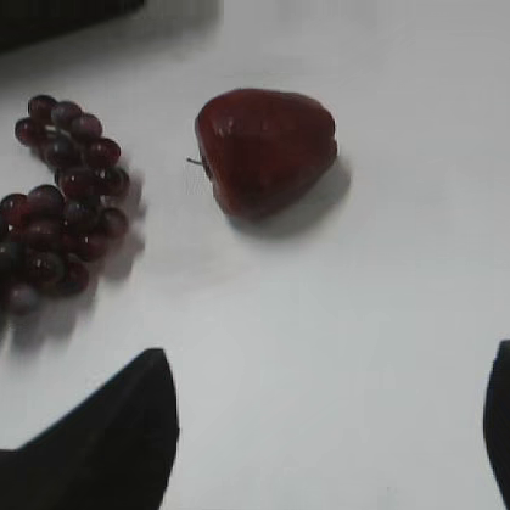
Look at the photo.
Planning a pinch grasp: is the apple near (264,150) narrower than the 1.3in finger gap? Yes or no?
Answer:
no
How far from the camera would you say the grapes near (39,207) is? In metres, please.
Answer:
roughly 0.314m
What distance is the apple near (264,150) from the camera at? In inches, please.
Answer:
roughly 12.3in
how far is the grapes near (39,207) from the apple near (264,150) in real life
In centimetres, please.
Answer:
roughly 12.1cm
